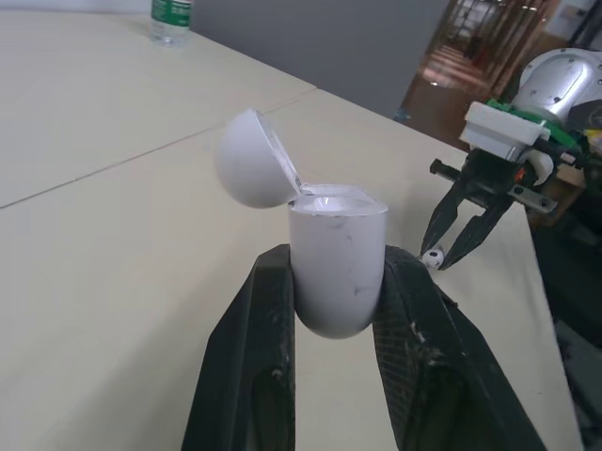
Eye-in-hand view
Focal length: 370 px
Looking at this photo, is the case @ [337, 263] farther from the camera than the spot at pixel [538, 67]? nope
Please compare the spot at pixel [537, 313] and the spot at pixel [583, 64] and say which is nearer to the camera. spot at pixel [583, 64]
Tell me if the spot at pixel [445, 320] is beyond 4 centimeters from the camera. yep
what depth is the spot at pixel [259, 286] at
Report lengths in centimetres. 7.1
